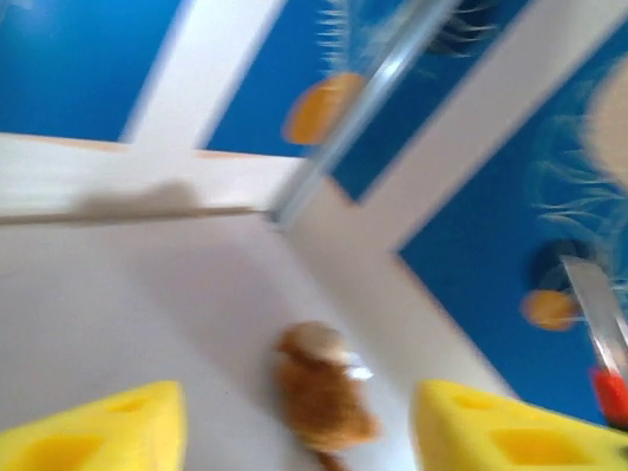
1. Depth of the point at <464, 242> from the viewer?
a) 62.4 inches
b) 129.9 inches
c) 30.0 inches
c
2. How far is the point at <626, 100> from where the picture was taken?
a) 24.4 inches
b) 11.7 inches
a
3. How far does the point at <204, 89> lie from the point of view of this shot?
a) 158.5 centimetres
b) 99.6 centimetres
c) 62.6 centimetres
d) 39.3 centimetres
c
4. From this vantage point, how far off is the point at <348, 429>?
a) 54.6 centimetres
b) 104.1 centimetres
a
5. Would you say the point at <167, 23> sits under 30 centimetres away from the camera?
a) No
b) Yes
a
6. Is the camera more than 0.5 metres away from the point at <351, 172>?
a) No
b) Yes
b
